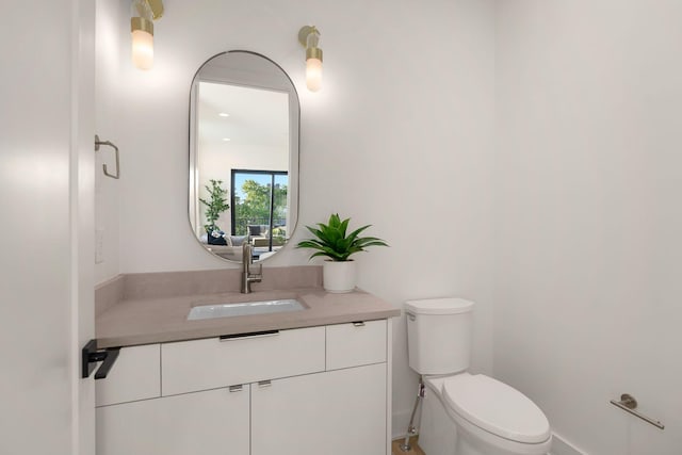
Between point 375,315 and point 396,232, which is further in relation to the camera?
point 396,232

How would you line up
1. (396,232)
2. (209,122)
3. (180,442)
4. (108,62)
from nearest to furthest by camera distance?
(180,442) < (108,62) < (209,122) < (396,232)

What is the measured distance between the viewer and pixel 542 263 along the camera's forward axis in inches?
73.0

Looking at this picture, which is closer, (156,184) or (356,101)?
(156,184)

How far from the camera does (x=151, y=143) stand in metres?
1.56

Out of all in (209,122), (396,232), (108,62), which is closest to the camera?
(108,62)

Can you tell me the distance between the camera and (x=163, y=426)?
1.11 m

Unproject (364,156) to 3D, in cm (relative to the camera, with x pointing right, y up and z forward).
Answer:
(14, 41, 192)

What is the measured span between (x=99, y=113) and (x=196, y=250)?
0.69 metres

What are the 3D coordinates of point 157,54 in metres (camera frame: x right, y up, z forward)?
(-0.85, 0.80, 1.56)

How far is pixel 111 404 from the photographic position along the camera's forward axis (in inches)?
41.3

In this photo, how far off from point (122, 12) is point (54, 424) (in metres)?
1.64

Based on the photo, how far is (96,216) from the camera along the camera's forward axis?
128 cm

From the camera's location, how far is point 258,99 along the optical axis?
1745 mm

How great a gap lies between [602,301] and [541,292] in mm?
321

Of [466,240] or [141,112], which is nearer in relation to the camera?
[141,112]

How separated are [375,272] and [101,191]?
136 cm

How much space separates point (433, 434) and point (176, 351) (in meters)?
1.41

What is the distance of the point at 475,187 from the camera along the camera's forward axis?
7.09ft

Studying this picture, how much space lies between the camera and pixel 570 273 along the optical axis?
5.58 feet

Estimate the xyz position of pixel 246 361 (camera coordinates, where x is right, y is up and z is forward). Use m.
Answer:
(-0.34, -0.48, 1.20)

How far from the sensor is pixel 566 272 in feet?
5.65

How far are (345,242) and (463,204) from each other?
0.90 m
